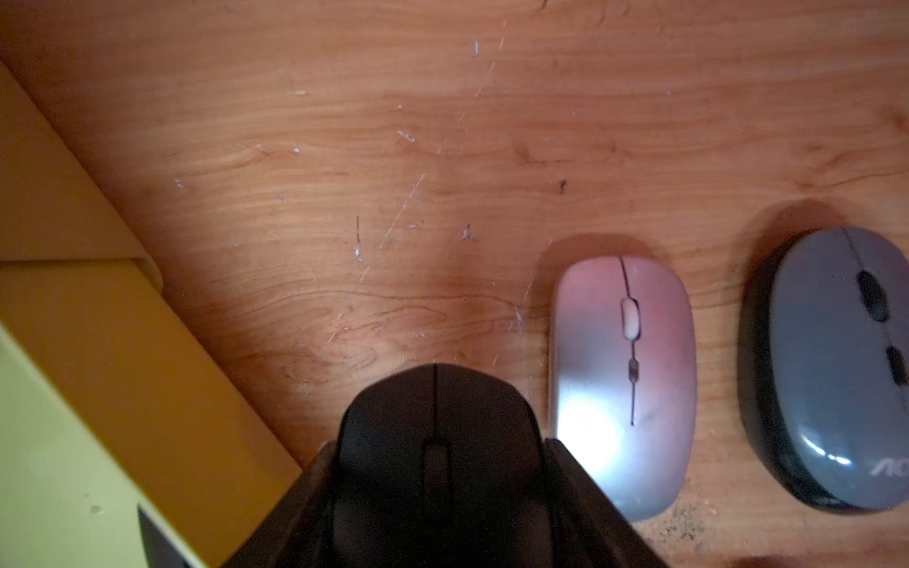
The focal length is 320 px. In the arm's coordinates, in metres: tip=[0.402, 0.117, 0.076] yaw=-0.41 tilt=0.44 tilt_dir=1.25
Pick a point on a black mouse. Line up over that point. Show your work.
Black mouse: at (440, 486)
Spot straight below the gripper: (447, 460)
Gap right in the image ≈ -0.001 m
Gap up in the image ≈ 0.012 m, ignoring height (the point only appears below the landing spot because of the viewpoint)
Image right, in the arm's axes = (cos(yaw), sin(yaw)) = (cos(-0.41), sin(-0.41)) = (0.917, -0.399)
Image up, in the arm's axes = (-sin(yaw), cos(yaw)) = (0.399, 0.917)
Move = gap right × image right + gap up × image up = -0.001 × (0.917, -0.399) + 0.012 × (0.399, 0.917) = (0.004, 0.011) m
New position = tip + move = (0.402, 0.117) + (0.004, 0.011) = (0.406, 0.128) m
Distance to move = √(0.004² + 0.011²) = 0.012 m
Lined up before the move (within 0.02 m)? 0.012 < 0.02, so yes
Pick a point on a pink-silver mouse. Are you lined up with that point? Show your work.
Pink-silver mouse: at (623, 365)
Spot straight below the gripper: (447, 460)
Gap right in the image ≈ 0.067 m
Gap up in the image ≈ 0.018 m
Image right, in the arm's axes = (cos(yaw), sin(yaw)) = (cos(-0.41), sin(-0.41)) = (0.917, -0.399)
Image up, in the arm's axes = (-sin(yaw), cos(yaw)) = (0.399, 0.917)
Move = gap right × image right + gap up × image up = 0.067 × (0.917, -0.399) + 0.018 × (0.399, 0.917) = (0.069, -0.010) m
New position = tip + move = (0.402, 0.117) + (0.069, -0.010) = (0.471, 0.107) m
Distance to move = √(0.069² + (-0.010)²) = 0.070 m
Lined up (within 0.02 m)? 0.070 ≥ 0.02, so no
